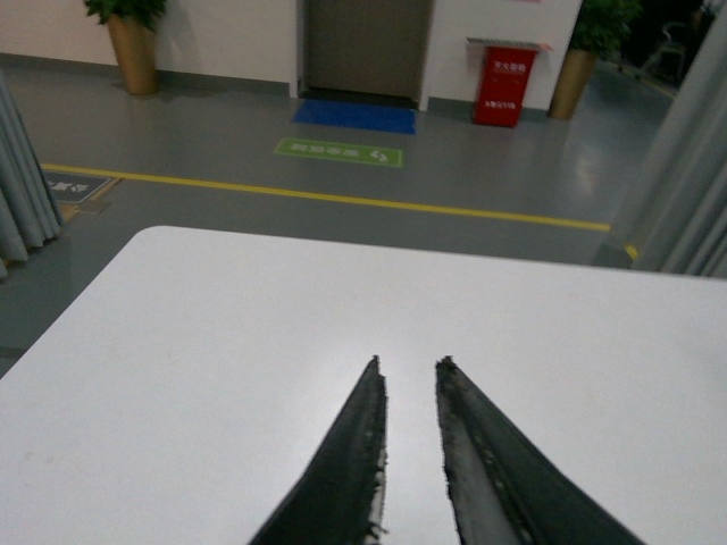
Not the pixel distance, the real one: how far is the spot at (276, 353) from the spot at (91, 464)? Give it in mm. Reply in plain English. The spot at (91, 464) lies at a distance from the spot at (276, 353) of about 169 millimetres.
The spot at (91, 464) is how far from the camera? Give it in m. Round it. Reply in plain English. Looking through the camera, the spot at (91, 464) is about 0.32 metres away.
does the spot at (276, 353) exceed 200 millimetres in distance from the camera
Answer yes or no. yes
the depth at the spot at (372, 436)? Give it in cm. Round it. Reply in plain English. Seen from the camera, the spot at (372, 436) lies at a depth of 7 centimetres.
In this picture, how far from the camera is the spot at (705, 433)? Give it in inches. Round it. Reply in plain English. The camera sees the spot at (705, 433) at a depth of 16 inches.
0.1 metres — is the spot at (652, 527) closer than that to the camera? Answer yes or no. no
